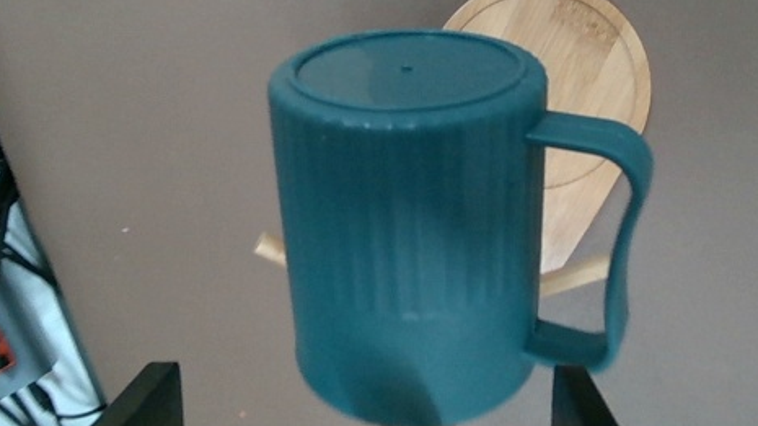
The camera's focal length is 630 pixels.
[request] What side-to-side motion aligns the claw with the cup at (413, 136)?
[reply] right 0.012 meters
